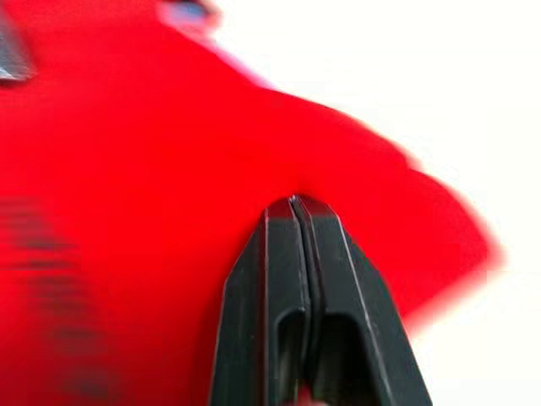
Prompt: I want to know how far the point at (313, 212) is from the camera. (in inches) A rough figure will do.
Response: Maybe 3 inches.

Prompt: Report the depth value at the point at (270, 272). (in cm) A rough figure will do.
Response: The depth is 6 centimeters.

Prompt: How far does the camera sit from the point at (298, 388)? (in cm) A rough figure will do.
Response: Roughly 6 centimeters from the viewpoint.

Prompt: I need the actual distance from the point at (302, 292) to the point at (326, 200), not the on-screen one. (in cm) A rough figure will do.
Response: Just about 4 centimeters.

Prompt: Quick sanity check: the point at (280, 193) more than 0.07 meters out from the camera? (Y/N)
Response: Y

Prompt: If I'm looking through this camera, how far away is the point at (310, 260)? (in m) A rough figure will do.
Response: Depth: 0.07 meters.

